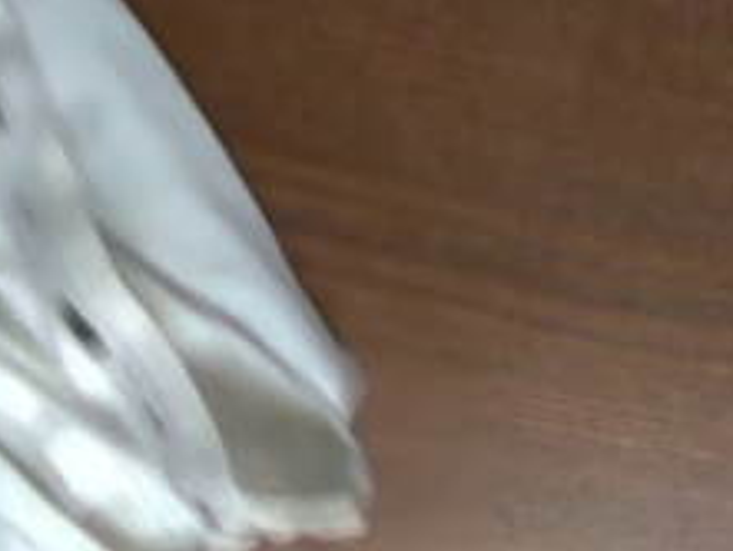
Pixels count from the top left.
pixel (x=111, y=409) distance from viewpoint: 10 inches
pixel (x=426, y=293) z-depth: 12 inches
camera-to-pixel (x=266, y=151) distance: 11 inches
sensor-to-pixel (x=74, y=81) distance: 11 inches
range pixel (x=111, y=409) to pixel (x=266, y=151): 3 inches
